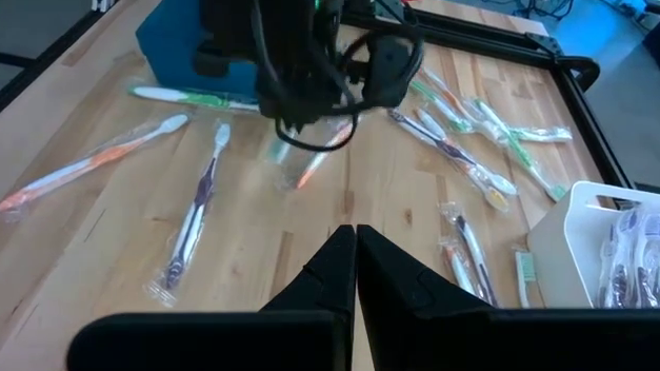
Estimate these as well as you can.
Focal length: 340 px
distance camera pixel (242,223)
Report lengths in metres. About 0.329 m.
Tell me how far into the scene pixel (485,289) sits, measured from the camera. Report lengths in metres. Its depth is about 0.325 m.
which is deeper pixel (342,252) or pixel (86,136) Probably pixel (86,136).
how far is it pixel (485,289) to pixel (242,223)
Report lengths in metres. About 0.240 m.
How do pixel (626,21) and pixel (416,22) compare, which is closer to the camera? The nearer one is pixel (416,22).
